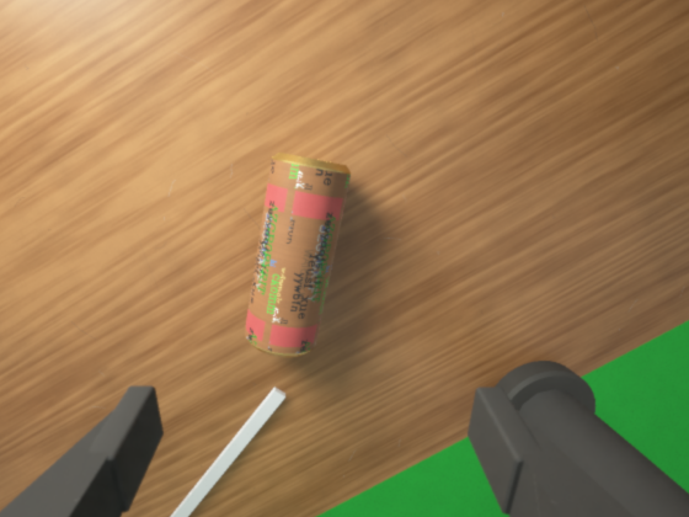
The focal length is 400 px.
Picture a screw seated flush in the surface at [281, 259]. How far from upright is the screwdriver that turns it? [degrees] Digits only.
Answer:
24
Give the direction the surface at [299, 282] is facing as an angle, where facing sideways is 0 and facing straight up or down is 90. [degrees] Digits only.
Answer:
82
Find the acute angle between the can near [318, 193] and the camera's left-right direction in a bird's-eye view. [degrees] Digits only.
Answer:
78
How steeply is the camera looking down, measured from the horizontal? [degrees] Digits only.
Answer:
73
